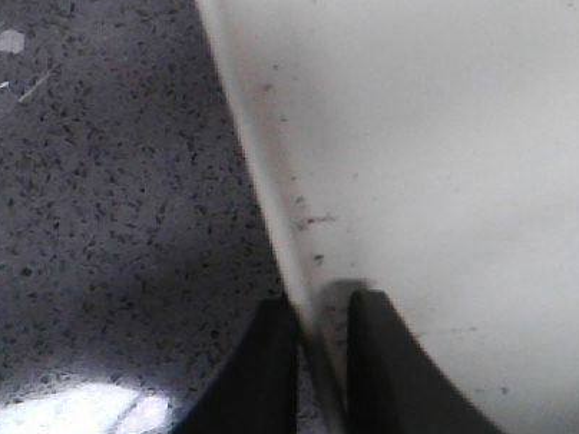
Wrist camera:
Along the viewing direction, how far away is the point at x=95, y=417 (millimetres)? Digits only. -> 211
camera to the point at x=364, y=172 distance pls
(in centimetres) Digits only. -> 13.2
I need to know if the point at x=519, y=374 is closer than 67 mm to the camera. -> no
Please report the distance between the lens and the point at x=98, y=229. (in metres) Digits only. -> 0.196
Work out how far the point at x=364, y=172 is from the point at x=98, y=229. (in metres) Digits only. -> 0.093
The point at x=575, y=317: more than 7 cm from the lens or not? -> yes
